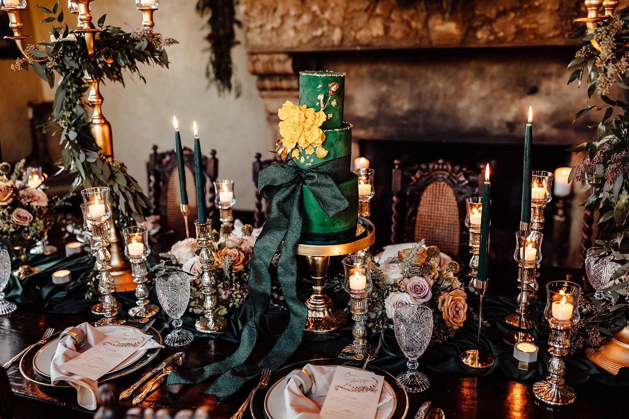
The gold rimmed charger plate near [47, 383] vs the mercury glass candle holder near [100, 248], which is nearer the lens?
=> gold rimmed charger plate
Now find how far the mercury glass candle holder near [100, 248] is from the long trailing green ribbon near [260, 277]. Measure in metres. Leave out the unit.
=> 0.43
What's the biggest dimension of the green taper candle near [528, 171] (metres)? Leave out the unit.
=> 0.26
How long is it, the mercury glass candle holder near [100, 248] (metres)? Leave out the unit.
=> 0.35
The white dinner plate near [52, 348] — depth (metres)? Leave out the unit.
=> 1.85
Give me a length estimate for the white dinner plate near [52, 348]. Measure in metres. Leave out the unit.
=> 0.26
